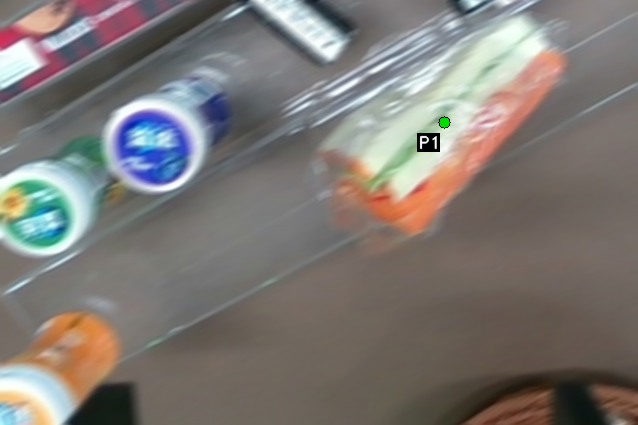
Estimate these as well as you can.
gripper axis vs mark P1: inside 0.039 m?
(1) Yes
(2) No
(2)
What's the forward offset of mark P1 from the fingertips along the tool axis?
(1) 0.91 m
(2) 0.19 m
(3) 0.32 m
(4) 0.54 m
(2)
